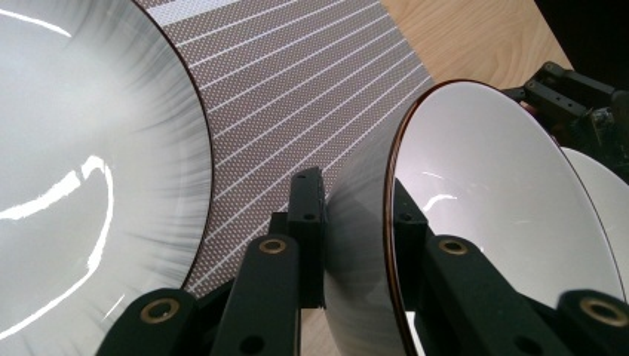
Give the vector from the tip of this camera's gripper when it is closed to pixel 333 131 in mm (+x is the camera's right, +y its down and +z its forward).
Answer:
(2, -38, 96)

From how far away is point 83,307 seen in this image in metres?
0.117

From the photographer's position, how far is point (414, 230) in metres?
0.077

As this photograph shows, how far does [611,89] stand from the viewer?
251 mm

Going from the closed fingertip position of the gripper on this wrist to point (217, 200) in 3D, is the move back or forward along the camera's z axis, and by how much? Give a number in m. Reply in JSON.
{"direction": "forward", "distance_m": 0.047}

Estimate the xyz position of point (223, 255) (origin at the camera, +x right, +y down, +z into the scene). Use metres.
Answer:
(-0.044, 0.037, 0.155)

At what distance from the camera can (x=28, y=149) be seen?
0.124 metres

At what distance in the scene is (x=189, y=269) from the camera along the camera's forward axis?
0.120 metres

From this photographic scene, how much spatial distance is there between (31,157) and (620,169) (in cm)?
35.6

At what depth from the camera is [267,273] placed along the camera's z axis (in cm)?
6.4

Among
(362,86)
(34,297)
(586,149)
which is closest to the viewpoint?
(34,297)

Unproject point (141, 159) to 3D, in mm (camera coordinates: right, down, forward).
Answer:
(-75, -8, 138)

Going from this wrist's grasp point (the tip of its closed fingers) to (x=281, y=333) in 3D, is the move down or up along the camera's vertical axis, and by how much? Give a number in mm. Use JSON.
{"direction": "down", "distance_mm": 17}

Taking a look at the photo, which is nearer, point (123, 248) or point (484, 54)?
point (123, 248)

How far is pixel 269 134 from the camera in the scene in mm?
185

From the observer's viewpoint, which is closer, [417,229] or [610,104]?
[417,229]

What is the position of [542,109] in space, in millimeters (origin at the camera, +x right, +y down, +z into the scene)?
(194, -59, 273)

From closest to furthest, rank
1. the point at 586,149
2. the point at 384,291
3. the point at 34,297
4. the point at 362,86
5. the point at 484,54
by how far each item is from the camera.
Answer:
1. the point at 384,291
2. the point at 34,297
3. the point at 362,86
4. the point at 586,149
5. the point at 484,54

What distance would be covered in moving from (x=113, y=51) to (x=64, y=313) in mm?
106

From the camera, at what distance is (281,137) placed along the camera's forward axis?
189 millimetres

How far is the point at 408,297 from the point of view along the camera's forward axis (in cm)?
8.2

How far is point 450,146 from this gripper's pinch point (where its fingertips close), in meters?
0.077

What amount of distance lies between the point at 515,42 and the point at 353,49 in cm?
28.0

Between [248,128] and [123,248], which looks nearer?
[123,248]

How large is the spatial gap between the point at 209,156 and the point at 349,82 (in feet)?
0.436

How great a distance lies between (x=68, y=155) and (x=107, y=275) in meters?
0.051

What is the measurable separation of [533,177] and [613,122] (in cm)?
15.1
